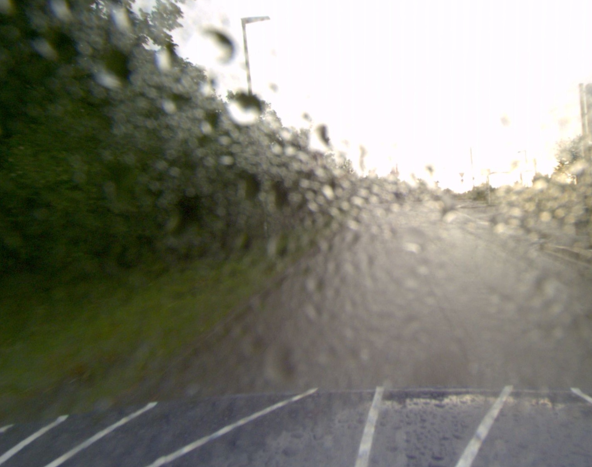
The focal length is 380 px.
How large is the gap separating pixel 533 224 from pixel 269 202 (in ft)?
31.1

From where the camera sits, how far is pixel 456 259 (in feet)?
26.8

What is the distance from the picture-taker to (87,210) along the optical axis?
660 centimetres

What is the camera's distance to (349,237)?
14.4 meters

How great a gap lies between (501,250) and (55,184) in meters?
8.92

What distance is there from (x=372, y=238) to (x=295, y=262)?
562 cm

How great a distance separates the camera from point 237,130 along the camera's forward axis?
1178cm

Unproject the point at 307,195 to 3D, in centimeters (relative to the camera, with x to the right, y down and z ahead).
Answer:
(57, -147, 1469)

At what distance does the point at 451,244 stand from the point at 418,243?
96 cm

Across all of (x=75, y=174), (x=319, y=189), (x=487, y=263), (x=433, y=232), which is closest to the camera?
(x=75, y=174)

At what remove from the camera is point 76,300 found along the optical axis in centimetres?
712

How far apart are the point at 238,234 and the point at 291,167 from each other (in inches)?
223

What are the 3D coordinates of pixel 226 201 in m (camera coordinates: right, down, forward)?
(-1.55, -0.81, 9.76)

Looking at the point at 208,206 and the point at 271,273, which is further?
the point at 208,206

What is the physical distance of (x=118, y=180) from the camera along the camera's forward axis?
22.5 ft

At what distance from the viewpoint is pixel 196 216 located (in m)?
9.22

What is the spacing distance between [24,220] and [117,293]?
6.68ft

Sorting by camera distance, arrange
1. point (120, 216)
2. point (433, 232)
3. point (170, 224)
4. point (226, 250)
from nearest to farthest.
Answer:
point (120, 216) → point (170, 224) → point (226, 250) → point (433, 232)

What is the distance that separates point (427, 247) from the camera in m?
10.3

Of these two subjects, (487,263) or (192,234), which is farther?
(192,234)

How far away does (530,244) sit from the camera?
9088 mm

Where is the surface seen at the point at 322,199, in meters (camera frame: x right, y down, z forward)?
(1.47, -1.70, 18.74)
